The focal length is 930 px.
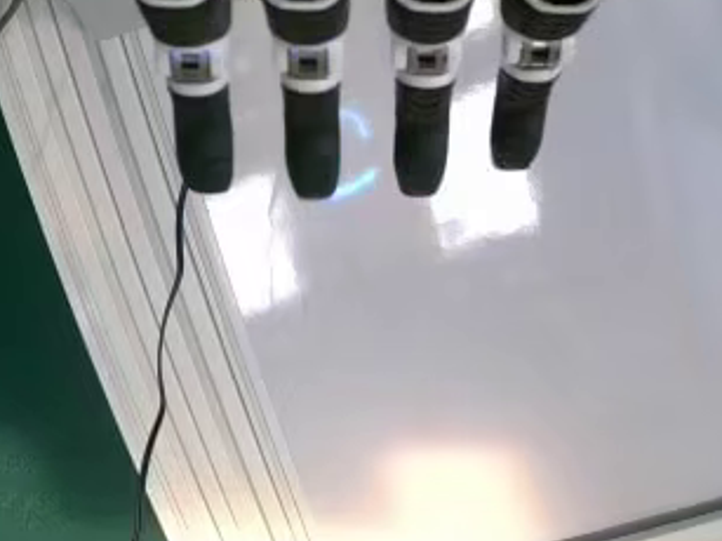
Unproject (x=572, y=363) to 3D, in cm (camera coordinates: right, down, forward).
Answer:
(12.9, 5.8, 55.7)

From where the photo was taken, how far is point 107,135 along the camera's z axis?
520 millimetres

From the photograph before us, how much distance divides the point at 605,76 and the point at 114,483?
0.410m

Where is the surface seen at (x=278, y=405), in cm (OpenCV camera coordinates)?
(-5.2, 8.5, 57.9)

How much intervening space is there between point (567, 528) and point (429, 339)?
17.2cm

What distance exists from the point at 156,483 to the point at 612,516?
1.002ft

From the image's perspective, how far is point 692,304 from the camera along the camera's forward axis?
0.539 meters

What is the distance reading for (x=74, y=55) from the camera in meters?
0.505

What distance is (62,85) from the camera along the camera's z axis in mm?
510

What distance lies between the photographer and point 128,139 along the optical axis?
52.1 cm

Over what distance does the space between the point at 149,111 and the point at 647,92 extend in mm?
283

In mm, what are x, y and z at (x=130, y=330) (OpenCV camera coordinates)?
(-143, 39, 565)

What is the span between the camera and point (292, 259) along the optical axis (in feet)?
1.776

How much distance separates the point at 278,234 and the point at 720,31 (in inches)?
10.93

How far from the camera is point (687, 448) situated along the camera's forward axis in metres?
0.577

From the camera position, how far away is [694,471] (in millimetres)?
584

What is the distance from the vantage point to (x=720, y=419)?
1.865ft

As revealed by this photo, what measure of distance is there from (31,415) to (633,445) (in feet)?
1.291
